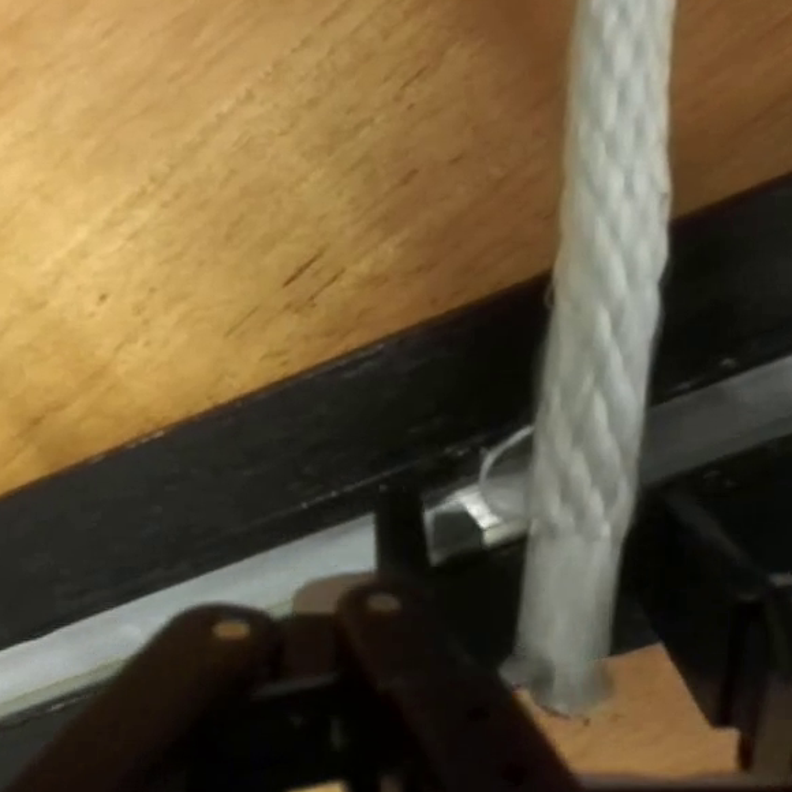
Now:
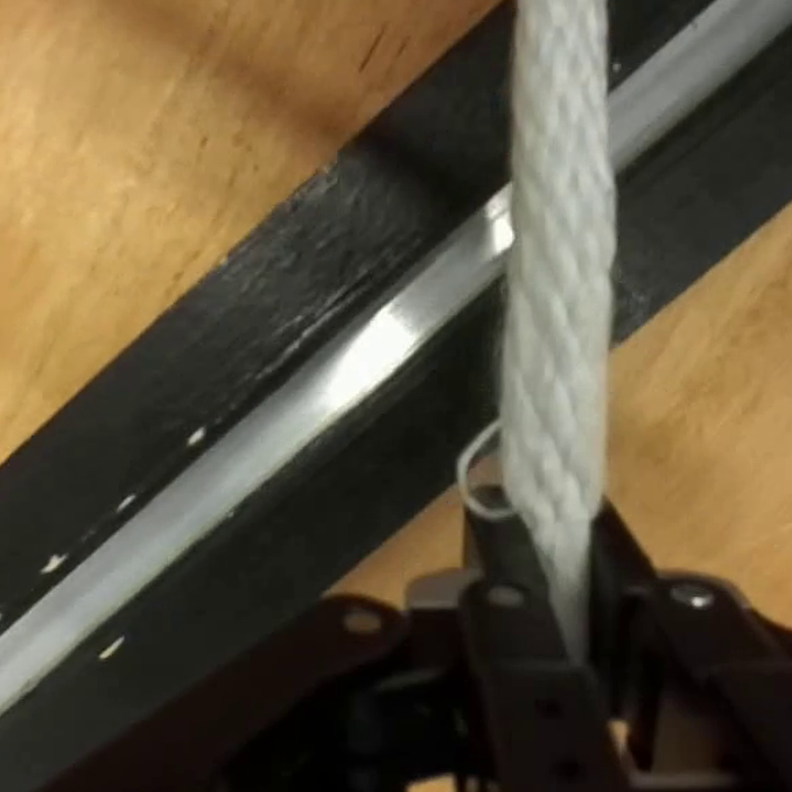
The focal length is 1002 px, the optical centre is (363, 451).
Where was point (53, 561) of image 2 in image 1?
out of view
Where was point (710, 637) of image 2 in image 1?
on the gripper
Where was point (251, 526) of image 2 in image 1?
out of view
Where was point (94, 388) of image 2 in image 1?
out of view
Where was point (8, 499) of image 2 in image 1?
out of view
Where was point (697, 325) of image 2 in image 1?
hidden
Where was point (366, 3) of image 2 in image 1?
[313, 221]
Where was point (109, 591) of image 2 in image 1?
out of view
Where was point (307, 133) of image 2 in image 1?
[211, 328]
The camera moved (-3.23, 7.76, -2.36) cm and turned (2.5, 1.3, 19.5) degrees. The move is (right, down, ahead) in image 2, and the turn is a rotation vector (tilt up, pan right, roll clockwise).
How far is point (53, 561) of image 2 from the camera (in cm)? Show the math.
Same point in image 1: out of view, so can't triangulate
Depth ≈ 22.2 cm
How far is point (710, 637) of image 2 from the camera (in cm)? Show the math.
Same point in image 1: it moves with the camera, so can't triangulate
Depth ≈ 11.8 cm
